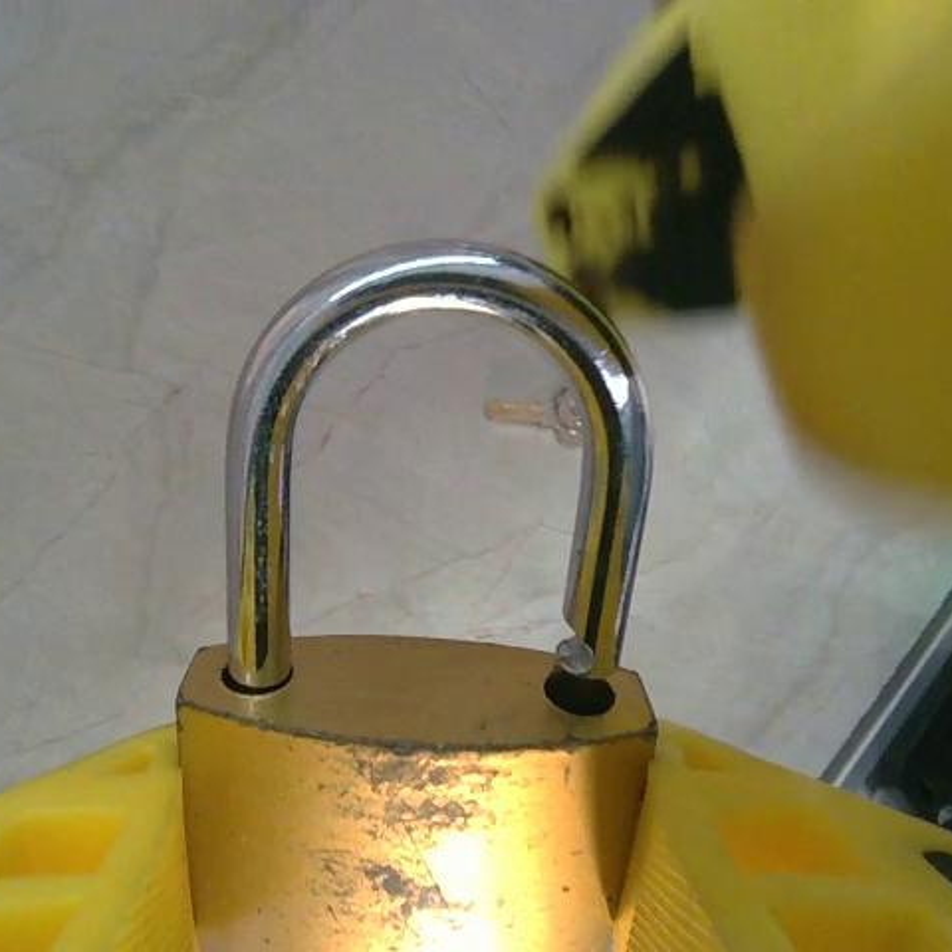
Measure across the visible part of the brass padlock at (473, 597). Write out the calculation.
Actual size ≈ 3.9 cm
Edges: (229, 597), (629, 597)
Size in pixels = 629 − 229 = 400 px
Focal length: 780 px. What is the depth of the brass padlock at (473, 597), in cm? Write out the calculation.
Depth = focal length × actual size / size in pixels = 780 × 3.9 / 400 = 7.6 cm
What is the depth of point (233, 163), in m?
0.29
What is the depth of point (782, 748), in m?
0.32
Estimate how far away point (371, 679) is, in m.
0.08
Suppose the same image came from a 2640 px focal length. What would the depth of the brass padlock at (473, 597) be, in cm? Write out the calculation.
Depth = focal length × actual size / size in pixels = 2640 × 3.9 / 400 = 25.7 cm
